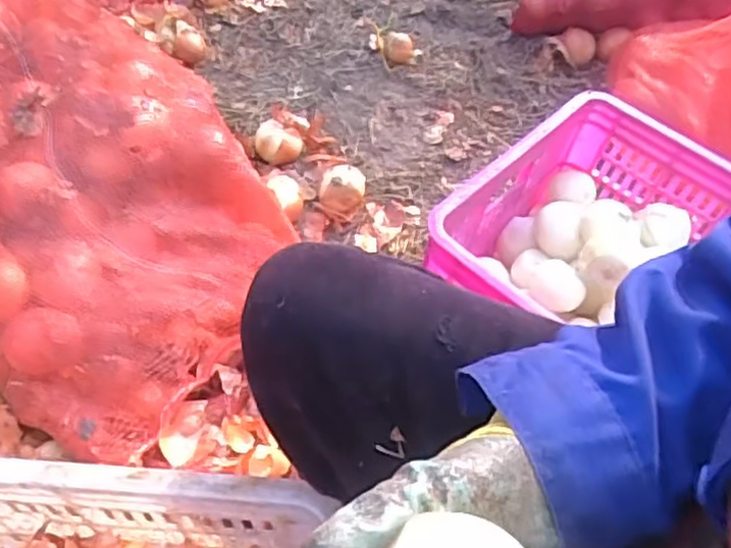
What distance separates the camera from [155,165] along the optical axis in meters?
0.871

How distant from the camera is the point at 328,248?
1.532 feet

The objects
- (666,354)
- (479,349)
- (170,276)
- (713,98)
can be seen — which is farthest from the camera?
(713,98)

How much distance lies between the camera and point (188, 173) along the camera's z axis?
89.4cm

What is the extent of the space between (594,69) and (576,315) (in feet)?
2.604

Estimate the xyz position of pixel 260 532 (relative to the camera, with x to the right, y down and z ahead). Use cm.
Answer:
(-8.7, 21.1, 58.9)

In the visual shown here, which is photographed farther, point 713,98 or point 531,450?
point 713,98

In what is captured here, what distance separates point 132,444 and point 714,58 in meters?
1.055

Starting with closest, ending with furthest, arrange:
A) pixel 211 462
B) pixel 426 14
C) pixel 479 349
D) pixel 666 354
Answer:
1. pixel 666 354
2. pixel 479 349
3. pixel 211 462
4. pixel 426 14

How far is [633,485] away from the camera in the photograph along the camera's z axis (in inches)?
13.00

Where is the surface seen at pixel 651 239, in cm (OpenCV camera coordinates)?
(34.7, -4.4, 85.7)

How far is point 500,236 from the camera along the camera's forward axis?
3.067 feet

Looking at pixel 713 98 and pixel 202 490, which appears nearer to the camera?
pixel 202 490

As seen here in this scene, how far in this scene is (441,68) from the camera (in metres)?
1.397

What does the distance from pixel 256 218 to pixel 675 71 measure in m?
0.734

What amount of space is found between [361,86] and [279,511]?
970mm

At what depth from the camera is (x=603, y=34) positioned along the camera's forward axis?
141.9 cm

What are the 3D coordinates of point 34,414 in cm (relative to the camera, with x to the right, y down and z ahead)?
(-38.9, 16.3, 81.5)

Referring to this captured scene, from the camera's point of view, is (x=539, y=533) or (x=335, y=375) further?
(x=335, y=375)

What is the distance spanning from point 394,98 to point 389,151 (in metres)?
0.156

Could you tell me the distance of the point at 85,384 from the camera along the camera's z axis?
0.810 m

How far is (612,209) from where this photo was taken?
0.867m

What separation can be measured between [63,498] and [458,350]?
1.114 feet
